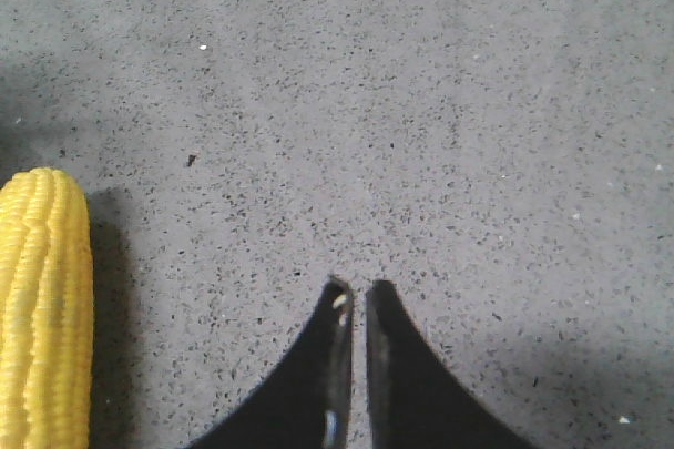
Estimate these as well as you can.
What lateral offset do the fingertips have to make up to be aligned with the corn? left 4.9 inches
How far forward must the end effector still travel before its fingertips draw even with the corn? around 3.9 inches
